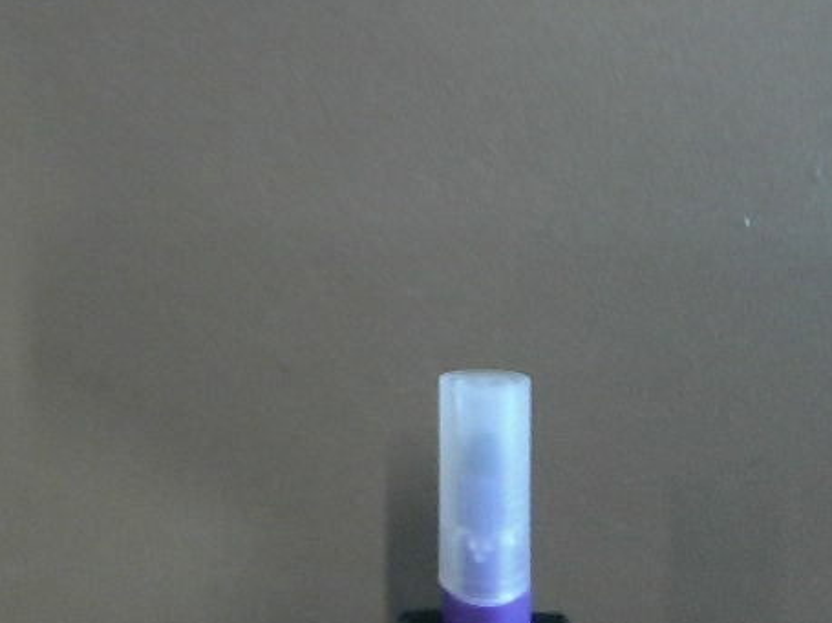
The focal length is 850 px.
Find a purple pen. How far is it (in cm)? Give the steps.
Location: (487, 612)
Edges: (439, 510), (529, 510)
Size in the image = 529 - 439 = 90 px
True size ≈ 1.5 cm
Depth = focal length * true size / size in the image = 850 * 1.5 / 90 = 14.2 cm
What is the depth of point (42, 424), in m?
0.19
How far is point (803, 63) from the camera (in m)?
0.19
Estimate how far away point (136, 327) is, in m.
0.19
